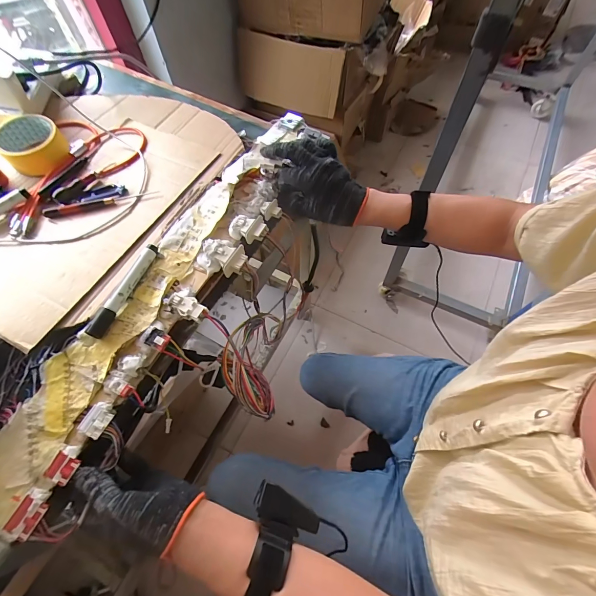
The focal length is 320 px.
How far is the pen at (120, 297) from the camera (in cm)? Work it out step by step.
Edge pixels: (157, 248), (90, 337)
True size parallel to the image plane ≈ 13.6 cm
Size in pixels = sqrt((157 - 90)^2 + (337 - 248)^2) = 111 px
Distance from the camera = focal length * true size / size in pixels = 320 * 13.6 / 111 = 39.2 cm
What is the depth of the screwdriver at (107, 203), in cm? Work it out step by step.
Edge pixels: (42, 214), (157, 193)
True size parallel to the image plane ≈ 17.4 cm
Size in pixels = sqrt((157 - 42)^2 + (214 - 193)^2) = 117 px
Distance from the camera = focal length * true size / size in pixels = 320 * 17.4 / 117 = 47.6 cm
